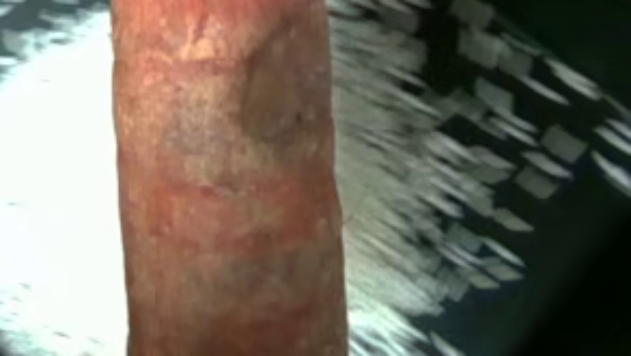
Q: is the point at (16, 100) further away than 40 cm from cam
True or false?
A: false
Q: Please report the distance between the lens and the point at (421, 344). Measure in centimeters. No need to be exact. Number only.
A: 21
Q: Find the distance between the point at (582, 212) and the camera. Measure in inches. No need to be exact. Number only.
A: 8
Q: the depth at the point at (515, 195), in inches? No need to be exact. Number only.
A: 8
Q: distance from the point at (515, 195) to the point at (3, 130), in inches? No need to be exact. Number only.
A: 6
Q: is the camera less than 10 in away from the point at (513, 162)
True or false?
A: true
